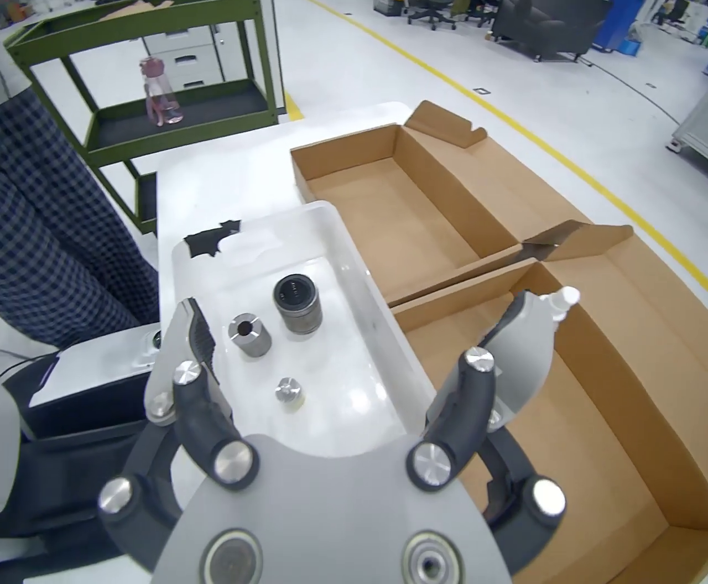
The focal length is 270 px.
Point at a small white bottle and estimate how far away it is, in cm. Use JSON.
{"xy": [563, 299], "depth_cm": 20.6}
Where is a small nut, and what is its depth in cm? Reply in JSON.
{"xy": [291, 392], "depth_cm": 27.0}
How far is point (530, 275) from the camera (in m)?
0.33
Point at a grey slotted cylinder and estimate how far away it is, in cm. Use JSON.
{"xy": [250, 334], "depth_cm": 29.5}
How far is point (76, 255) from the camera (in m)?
0.64
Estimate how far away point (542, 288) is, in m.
0.32
